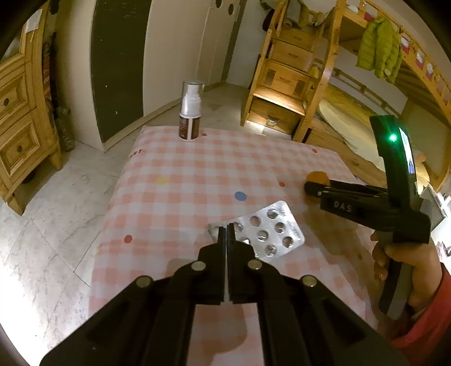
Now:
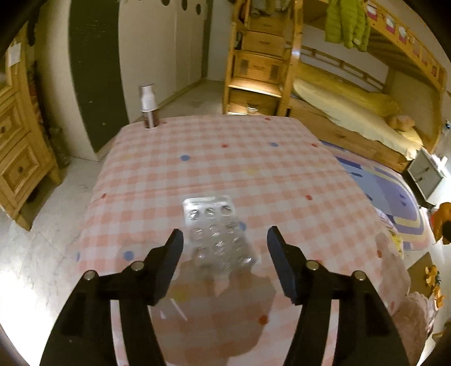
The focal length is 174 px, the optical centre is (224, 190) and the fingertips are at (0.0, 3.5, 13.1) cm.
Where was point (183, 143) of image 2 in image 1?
[233, 168]
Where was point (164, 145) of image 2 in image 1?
[210, 166]
